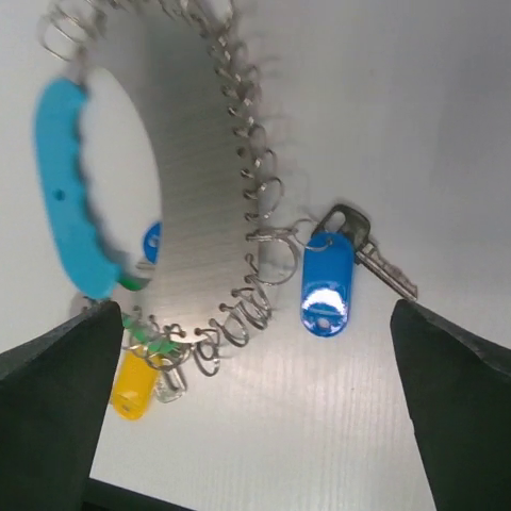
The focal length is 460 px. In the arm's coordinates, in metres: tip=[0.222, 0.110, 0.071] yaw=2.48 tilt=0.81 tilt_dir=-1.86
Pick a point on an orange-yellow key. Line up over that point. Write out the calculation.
Orange-yellow key: pixel (136, 378)
Where the gripper would land: (303, 275)
Offset right in the picture: about -0.093 m
Offset up in the picture: about -0.063 m
Picture right, in the arm's axes = (cos(yaw), sin(yaw)) = (cos(2.48), sin(2.48)) = (-0.789, 0.614)
Picture up, in the arm's axes = (-sin(yaw), cos(yaw)) = (-0.614, -0.789)
Move = offset right * picture right + offset up * picture up = -0.093 * (-0.789, 0.614) + (-0.063) * (-0.614, -0.789) = (0.112, -0.007) m
New position = tip + move = (0.222, 0.110) + (0.112, -0.007) = (0.334, 0.103) m
Length of the move = sqrt(0.112^2 + (-0.007)^2) = 0.112 m
Lined up to begin with (within 0.02 m)? 0.112 >= 0.02, so no
